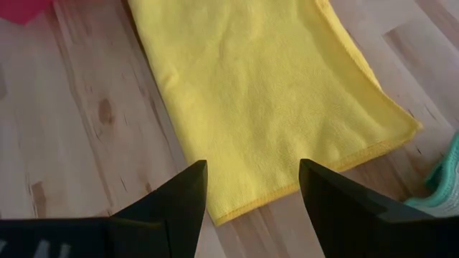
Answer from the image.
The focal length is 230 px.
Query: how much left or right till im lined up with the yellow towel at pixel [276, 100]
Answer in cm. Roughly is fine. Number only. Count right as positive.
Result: 3
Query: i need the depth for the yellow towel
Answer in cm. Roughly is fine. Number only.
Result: 23
